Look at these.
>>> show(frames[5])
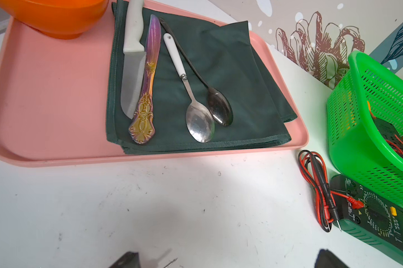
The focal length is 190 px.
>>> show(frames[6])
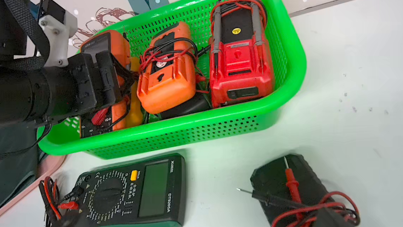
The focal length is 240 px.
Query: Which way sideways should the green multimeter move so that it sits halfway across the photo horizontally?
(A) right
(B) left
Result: (A)
